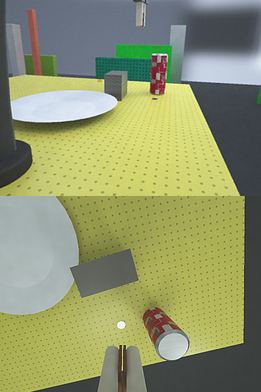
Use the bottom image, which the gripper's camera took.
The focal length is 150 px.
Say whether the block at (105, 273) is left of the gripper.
yes
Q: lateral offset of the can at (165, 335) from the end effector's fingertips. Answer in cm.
That's 6.2 centimetres to the right.
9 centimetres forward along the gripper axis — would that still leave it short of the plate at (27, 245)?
yes
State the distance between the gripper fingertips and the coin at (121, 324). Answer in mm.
My estimate: 215 millimetres.
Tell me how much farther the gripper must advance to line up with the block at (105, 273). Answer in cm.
Approximately 13.5 centimetres.
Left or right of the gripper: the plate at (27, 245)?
Left!
